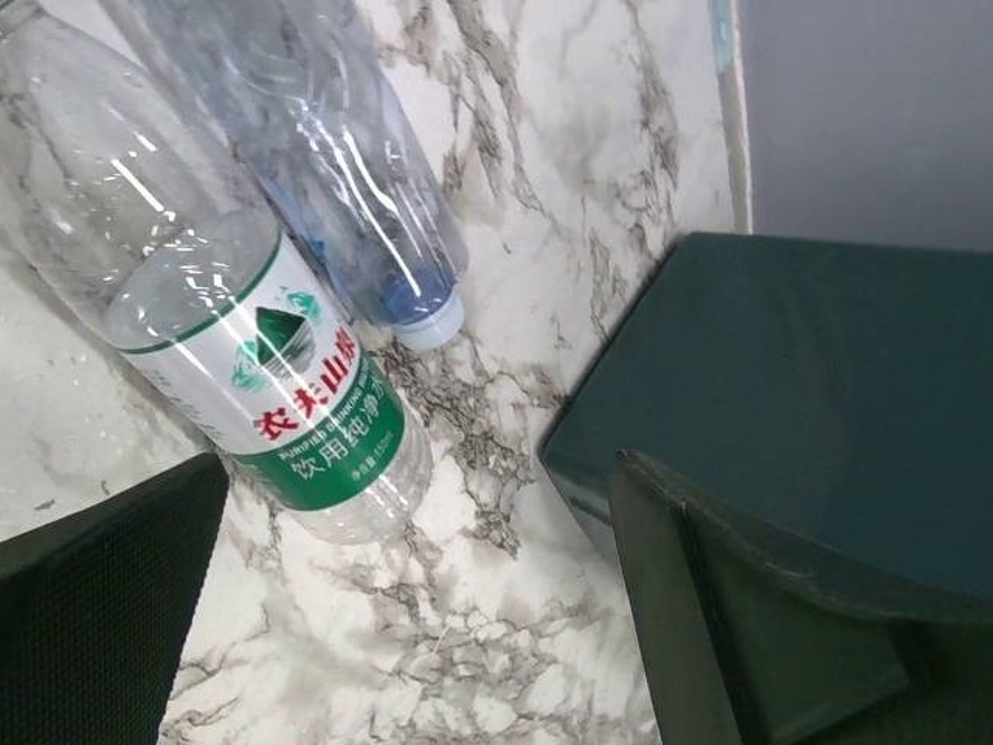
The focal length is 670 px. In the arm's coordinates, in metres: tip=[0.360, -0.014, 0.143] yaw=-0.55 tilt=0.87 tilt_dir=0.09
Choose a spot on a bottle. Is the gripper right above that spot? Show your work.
Bottle: at (159, 249)
Going straight down, the gripper lands at: (245, 371)
Offset right in the image ≈ 0.002 m
Offset up in the image ≈ 0.028 m
Image right, in the arm's axes = (cos(yaw), sin(yaw)) = (cos(-0.55), sin(-0.55)) = (0.853, -0.523)
Image up, in the arm's axes = (-sin(yaw), cos(yaw)) = (0.523, 0.853)
Move = offset right × image right + offset up × image up = 0.002 × (0.853, -0.523) + 0.028 × (0.523, 0.853) = (0.016, 0.023) m
Target = tip + move = (0.360, -0.014) + (0.016, 0.023) = (0.376, 0.009) m
Distance to move = √(0.016² + 0.023²) = 0.028 m
Lined up (within 0.02 m)? 0.028 ≥ 0.02, so no
